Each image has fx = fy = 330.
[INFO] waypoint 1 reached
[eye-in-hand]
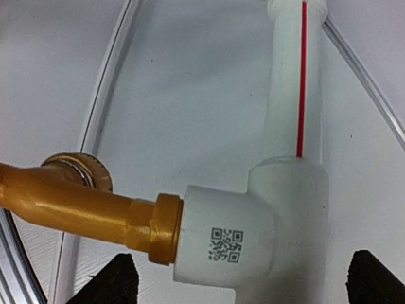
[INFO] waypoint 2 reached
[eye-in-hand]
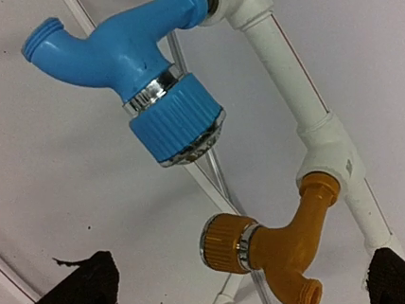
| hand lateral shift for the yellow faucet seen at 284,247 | Right by 2 centimetres |
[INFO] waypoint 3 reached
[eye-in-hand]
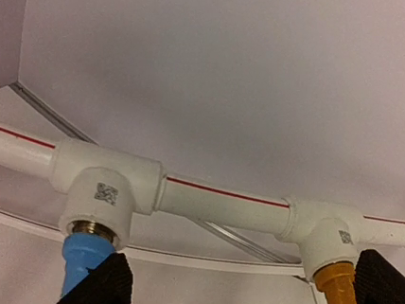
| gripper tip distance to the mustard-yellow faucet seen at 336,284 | 12 centimetres |
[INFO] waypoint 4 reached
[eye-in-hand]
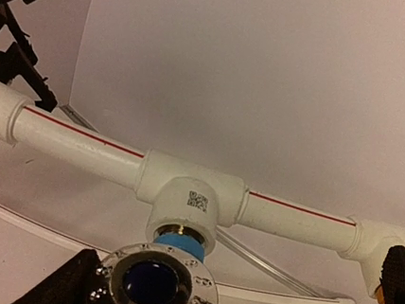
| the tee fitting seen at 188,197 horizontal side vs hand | Left |
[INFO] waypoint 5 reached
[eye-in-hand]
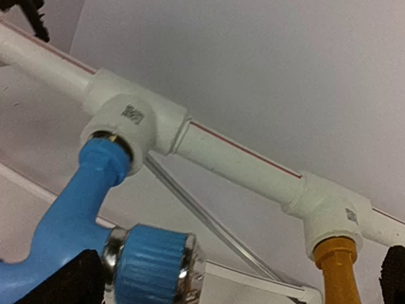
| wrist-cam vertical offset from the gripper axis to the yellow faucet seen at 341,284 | Down by 7 centimetres |
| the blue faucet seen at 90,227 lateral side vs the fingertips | Left |
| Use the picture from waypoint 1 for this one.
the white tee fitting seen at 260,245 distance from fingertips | 1 centimetre |
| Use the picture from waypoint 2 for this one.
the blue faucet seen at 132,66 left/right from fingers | Left by 5 centimetres |
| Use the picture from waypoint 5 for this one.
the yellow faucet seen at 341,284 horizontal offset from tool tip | Right by 5 centimetres |
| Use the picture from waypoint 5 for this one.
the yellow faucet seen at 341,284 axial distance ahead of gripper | 3 centimetres |
